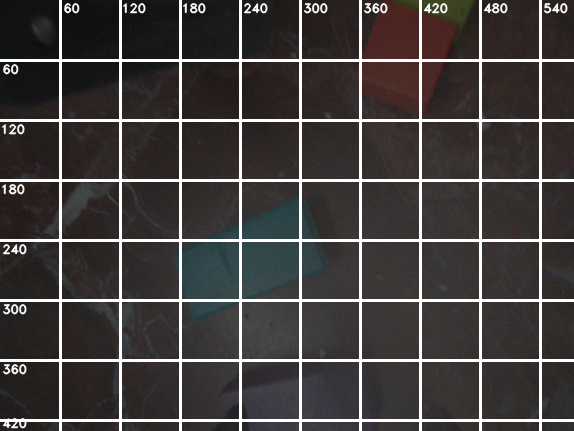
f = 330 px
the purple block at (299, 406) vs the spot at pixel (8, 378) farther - the spot at pixel (8, 378)
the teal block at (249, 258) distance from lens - 139 millimetres
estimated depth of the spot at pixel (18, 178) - 196 millimetres
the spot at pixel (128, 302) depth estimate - 173 millimetres
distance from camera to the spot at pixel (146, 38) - 112 millimetres
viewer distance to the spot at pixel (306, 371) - 131 millimetres
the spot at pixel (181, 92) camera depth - 169 millimetres
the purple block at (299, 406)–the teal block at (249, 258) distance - 59 millimetres
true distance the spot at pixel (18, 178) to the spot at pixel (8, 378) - 98 millimetres
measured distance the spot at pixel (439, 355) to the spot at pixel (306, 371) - 55 millimetres
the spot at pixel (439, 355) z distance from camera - 127 millimetres
